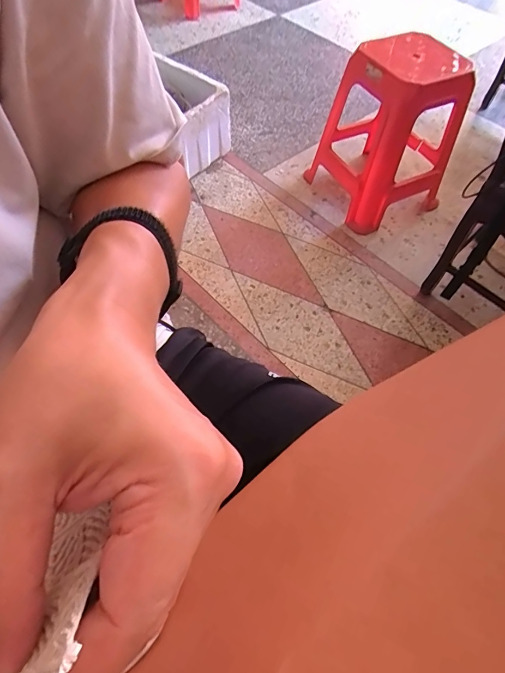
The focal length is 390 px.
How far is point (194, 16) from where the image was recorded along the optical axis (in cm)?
197.3

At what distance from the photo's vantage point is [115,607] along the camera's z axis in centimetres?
10.8

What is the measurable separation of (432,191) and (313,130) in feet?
1.854

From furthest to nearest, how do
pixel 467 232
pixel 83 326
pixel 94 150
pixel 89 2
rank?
pixel 467 232 → pixel 94 150 → pixel 89 2 → pixel 83 326

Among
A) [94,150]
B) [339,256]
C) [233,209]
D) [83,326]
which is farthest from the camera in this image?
[233,209]

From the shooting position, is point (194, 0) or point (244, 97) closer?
point (244, 97)

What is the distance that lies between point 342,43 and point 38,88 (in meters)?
2.156

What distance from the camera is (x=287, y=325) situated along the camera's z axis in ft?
3.859

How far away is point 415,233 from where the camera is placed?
1303 millimetres

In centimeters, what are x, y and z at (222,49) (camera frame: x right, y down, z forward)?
(-14.2, -134.3, 184.8)

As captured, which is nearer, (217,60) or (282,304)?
(282,304)

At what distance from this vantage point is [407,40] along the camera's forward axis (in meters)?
1.031

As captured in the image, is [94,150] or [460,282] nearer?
[94,150]

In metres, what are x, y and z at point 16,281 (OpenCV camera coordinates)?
(-0.143, -0.033, 0.239)

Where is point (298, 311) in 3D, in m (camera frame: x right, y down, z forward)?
(0.136, -0.075, 1.166)

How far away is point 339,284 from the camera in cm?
121.6

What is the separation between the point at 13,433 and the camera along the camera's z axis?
0.405 feet

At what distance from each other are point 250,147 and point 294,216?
40.9 cm

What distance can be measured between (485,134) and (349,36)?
2.879 ft

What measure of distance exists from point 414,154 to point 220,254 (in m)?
0.740

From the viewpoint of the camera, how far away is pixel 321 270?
1258 millimetres

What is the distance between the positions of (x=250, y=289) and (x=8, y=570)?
44.83 inches

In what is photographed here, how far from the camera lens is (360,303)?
118.8 cm
